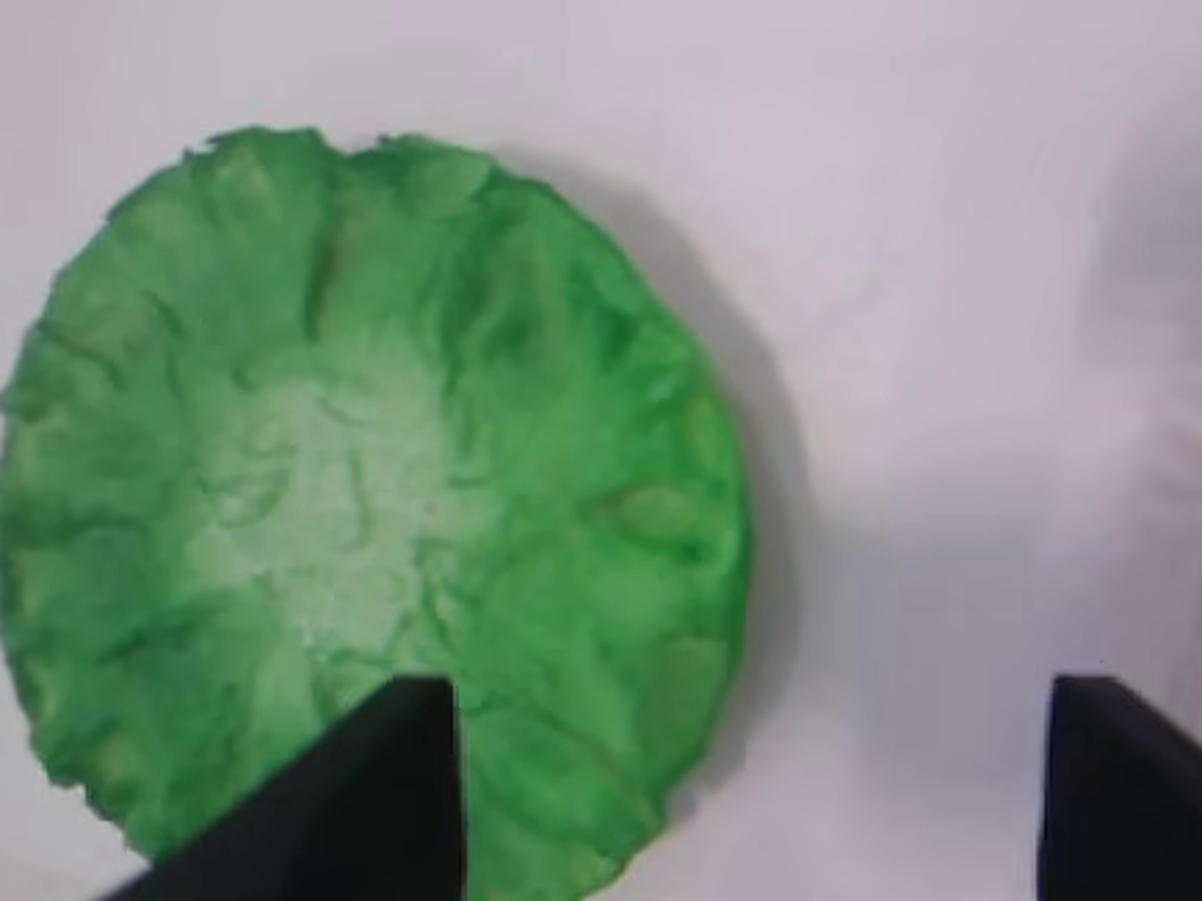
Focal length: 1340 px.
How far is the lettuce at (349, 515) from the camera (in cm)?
19.6
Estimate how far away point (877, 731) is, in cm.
20.7
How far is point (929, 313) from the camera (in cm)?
19.7
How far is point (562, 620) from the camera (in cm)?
18.8
